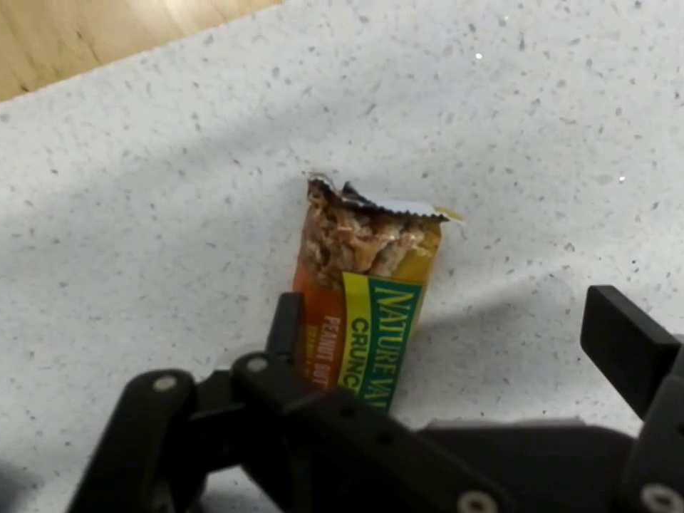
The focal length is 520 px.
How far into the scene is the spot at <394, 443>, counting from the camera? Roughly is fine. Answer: Around 3 inches
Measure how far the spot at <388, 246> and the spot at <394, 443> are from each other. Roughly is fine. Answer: Around 3 inches
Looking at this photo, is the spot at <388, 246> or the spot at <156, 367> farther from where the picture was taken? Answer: The spot at <156, 367>
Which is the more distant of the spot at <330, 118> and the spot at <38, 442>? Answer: The spot at <38, 442>
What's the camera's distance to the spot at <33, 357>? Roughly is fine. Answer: Around 8 inches
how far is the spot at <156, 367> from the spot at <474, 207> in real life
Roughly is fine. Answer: Around 5 inches
